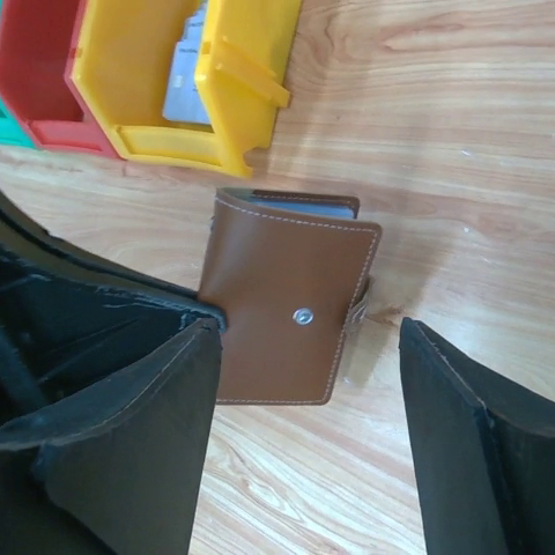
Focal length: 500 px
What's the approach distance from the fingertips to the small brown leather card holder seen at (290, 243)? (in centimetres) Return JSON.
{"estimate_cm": 6.7}
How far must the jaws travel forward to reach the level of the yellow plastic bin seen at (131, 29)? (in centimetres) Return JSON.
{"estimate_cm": 25.9}
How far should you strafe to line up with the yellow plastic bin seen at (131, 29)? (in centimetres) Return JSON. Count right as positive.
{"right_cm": -11.5}
